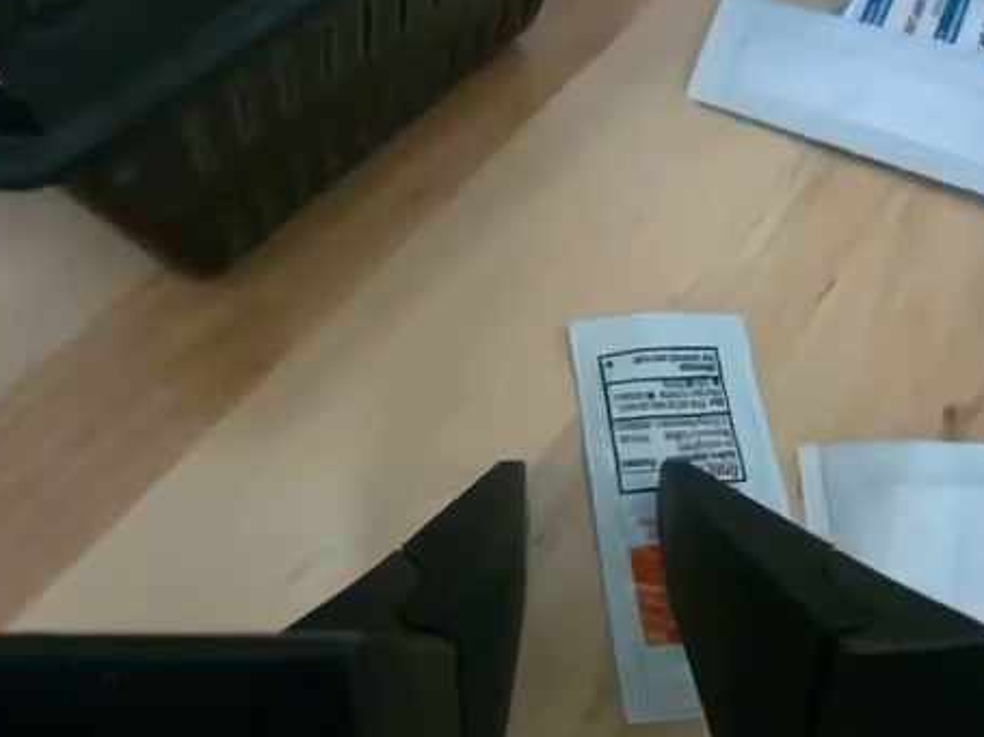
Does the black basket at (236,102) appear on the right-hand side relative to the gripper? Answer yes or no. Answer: No
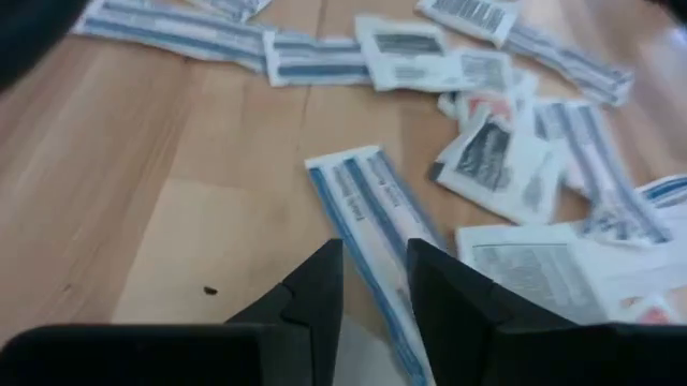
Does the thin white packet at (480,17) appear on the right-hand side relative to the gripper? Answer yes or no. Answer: Yes
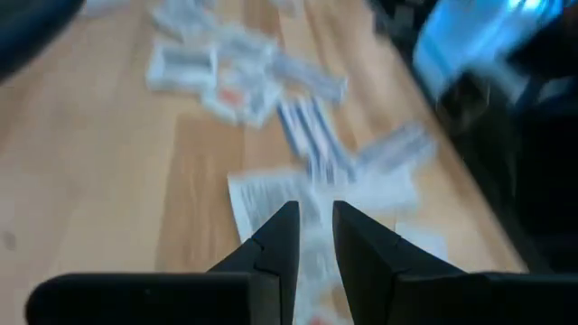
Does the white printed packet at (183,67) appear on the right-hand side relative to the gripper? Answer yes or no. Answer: No
